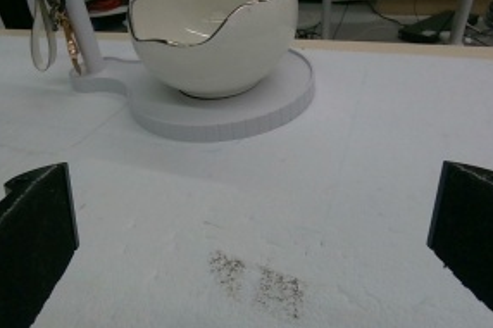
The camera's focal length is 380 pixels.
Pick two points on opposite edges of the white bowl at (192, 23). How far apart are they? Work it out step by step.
Real size ≈ 12.9 cm
Edge pixels: (130, 26), (295, 26)
Size in pixels = 295 − 130 = 165 px
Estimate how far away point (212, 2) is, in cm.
34.0
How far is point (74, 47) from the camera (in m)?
0.373
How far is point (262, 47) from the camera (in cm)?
26.6
